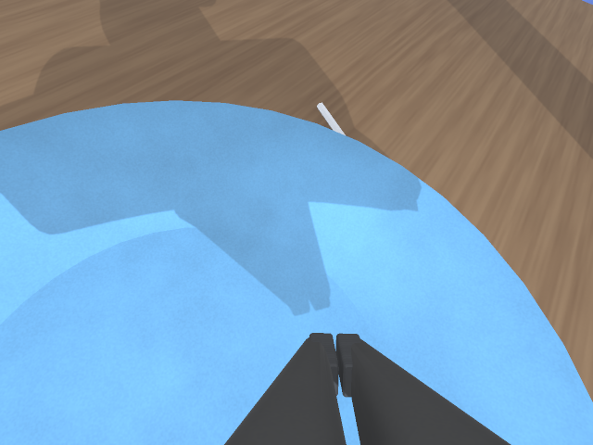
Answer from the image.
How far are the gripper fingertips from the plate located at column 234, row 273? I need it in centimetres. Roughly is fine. The gap is 4cm.
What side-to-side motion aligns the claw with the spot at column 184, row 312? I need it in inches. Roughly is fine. My estimate is 2in left.
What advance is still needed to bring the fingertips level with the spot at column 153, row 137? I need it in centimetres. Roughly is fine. 3cm or so.
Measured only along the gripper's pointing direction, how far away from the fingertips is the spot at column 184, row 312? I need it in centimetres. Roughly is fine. That'd be 1cm.
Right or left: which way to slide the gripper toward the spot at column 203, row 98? I'm going with left.
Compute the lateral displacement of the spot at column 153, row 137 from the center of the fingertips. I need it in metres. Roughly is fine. About 0.07m left, I think.
